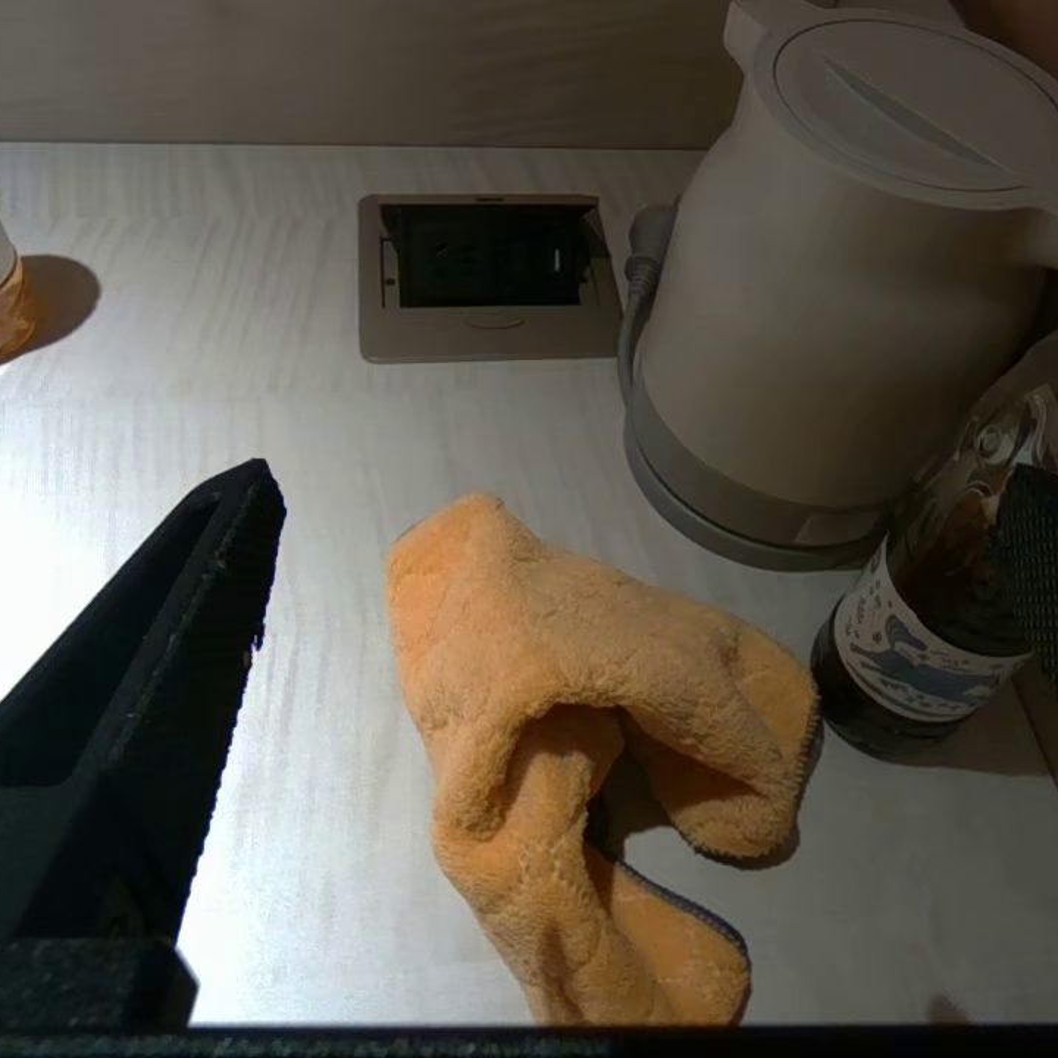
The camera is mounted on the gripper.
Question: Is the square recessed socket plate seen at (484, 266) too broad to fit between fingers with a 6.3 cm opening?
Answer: yes

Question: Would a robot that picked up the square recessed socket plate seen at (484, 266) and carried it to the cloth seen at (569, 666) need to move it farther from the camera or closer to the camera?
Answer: closer

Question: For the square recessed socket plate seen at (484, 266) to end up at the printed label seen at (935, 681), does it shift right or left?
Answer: right

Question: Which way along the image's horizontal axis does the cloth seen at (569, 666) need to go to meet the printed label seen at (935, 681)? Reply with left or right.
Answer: right

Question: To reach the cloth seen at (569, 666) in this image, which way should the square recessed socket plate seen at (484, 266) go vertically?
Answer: down

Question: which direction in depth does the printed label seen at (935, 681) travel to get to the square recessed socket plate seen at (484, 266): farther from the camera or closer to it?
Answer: farther

